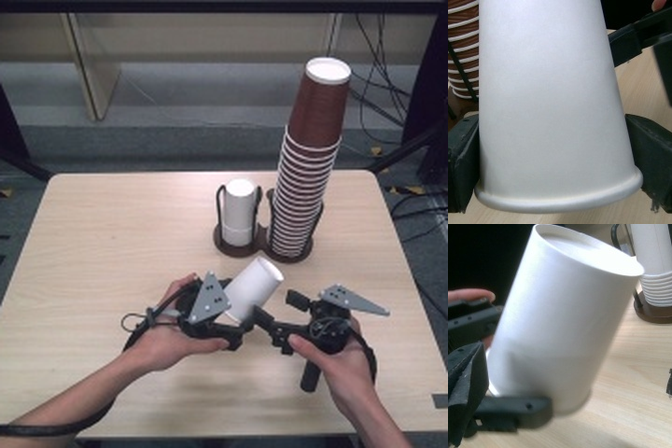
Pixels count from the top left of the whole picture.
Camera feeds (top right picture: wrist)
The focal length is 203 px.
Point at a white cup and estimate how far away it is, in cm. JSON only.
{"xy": [550, 93], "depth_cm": 6.4}
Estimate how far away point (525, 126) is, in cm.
6.6
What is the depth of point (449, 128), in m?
0.253
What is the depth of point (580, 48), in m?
0.067
